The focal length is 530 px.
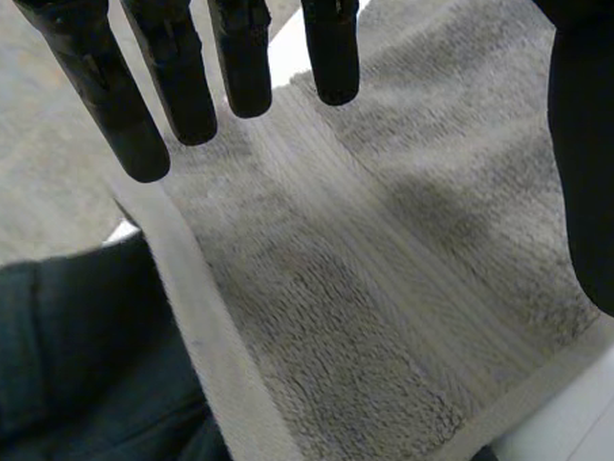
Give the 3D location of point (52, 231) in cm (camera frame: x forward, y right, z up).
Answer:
(57.9, -26.9, -0.2)

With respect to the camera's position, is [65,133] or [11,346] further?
[65,133]

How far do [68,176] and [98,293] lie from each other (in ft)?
1.393

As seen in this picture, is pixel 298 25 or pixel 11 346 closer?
pixel 11 346

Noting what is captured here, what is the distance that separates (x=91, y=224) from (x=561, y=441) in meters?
0.553

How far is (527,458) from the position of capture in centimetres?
13.6

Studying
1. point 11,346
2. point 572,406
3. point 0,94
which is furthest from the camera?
point 0,94

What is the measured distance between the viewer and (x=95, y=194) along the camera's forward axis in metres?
0.589

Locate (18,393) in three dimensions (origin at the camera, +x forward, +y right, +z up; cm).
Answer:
(17.3, -9.3, -5.3)

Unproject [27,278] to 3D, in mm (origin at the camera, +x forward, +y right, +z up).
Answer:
(184, -94, -17)

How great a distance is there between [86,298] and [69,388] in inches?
1.22

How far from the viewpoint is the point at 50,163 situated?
56.3 cm

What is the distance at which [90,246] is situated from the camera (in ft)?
1.962

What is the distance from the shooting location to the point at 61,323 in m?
0.183

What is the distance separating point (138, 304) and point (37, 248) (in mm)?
434

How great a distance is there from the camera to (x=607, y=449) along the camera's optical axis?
0.411 ft

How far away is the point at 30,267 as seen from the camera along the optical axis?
0.617ft

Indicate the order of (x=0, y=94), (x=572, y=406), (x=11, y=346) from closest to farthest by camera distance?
(x=572, y=406), (x=11, y=346), (x=0, y=94)

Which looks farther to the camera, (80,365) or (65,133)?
(65,133)

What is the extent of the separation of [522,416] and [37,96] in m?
0.548

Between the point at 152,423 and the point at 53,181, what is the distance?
0.449 metres

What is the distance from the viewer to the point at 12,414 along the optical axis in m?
0.171

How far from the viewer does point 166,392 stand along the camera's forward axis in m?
0.195
